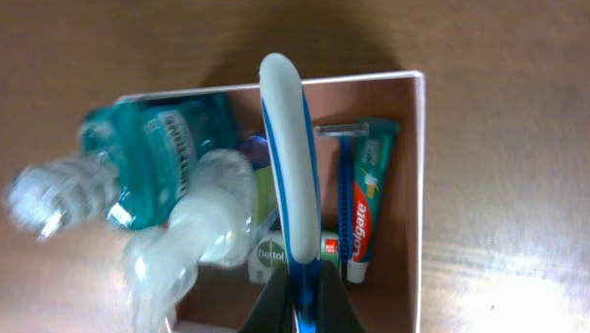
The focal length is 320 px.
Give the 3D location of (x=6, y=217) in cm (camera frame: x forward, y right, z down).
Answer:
(41.2, -38.1, 6.8)

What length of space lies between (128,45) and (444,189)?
0.318 meters

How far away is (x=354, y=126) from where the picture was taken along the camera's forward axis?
25.7 centimetres

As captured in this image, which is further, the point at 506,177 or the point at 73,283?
the point at 73,283

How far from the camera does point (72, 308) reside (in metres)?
0.427

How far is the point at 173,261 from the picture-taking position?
0.146m

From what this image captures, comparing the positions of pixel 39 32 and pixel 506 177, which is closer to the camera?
pixel 506 177

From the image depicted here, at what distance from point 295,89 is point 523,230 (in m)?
0.274

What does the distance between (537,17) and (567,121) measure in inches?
3.06

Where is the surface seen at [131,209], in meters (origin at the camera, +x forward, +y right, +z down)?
(0.177, -0.092, 0.024)

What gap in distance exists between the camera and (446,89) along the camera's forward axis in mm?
241

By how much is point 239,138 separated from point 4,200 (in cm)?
35.0

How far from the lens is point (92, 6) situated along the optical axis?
0.299 meters

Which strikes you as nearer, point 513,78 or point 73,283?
point 513,78

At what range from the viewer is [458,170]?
254 mm

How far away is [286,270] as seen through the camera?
85mm

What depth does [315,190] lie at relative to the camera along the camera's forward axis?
0.239ft
